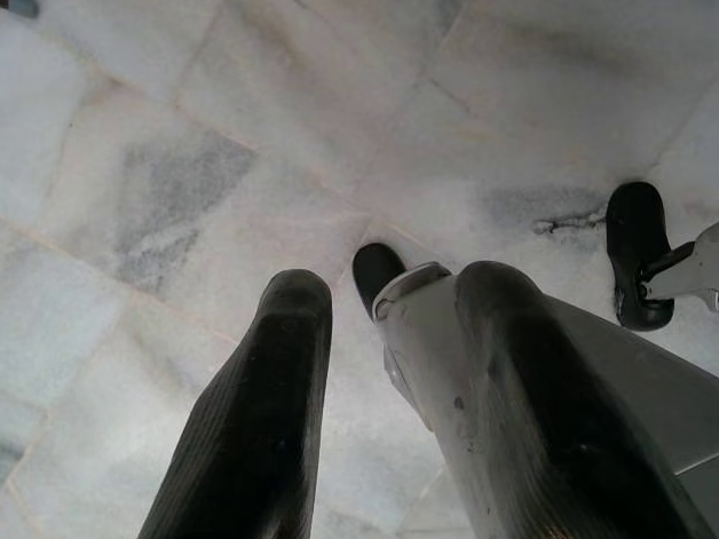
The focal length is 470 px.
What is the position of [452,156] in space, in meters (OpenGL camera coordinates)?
(0.123, 0.150, -0.613)

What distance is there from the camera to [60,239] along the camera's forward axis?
65.6cm

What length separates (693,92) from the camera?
592mm

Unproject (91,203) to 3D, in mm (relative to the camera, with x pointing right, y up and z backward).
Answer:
(-374, 93, -648)

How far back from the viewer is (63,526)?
2.293ft

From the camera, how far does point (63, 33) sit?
2.073 ft

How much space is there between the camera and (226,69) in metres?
0.620

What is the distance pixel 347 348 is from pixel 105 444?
1.265 ft

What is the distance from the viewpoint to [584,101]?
0.599 meters

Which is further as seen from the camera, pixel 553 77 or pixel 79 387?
pixel 79 387

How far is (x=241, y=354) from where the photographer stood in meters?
0.069

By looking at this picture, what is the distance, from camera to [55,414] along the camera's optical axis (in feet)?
2.237

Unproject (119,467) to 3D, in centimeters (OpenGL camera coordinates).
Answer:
(-35.2, -29.1, -68.3)

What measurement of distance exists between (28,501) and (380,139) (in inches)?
29.26

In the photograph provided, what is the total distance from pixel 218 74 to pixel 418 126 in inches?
10.89

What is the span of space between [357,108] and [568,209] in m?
0.310

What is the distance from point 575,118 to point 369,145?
0.271 m

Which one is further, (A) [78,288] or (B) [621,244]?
(A) [78,288]

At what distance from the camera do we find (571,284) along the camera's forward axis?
2.048ft

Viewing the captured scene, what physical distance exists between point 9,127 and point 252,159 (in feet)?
1.138
